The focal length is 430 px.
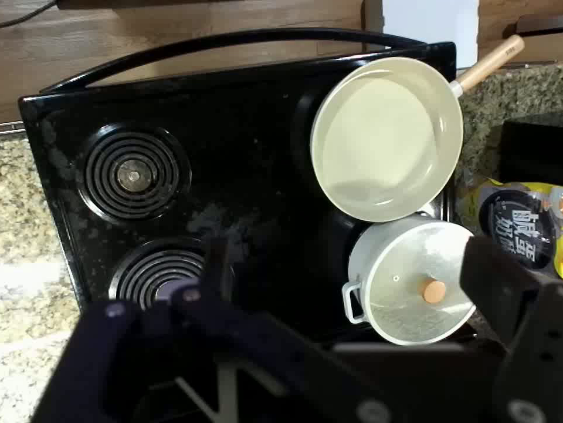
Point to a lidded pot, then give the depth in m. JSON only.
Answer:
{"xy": [419, 276], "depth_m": 0.789}

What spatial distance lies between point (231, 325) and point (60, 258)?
0.79 m

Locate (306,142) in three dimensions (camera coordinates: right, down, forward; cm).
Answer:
(4.4, -12.2, 76.6)

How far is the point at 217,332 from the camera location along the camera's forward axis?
0.09 metres

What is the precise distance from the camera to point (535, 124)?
832mm

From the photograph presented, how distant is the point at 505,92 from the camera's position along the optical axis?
0.89 m

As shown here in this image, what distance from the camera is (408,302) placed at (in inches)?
31.64

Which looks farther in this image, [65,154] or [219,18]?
[219,18]

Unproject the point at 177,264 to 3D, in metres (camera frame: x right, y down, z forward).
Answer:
(-0.188, 0.096, 0.777)

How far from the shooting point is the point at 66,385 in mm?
82

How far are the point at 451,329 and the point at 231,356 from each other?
830mm

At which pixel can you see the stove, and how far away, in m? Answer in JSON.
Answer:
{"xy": [255, 188], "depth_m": 0.771}

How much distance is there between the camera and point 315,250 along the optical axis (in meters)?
0.84

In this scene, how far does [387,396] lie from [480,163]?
37.10 inches

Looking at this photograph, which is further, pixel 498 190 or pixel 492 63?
pixel 498 190

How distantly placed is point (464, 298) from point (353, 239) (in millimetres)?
233

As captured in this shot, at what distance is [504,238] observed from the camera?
0.83 m

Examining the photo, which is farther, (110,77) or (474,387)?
(110,77)

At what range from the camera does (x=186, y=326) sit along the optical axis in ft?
0.35
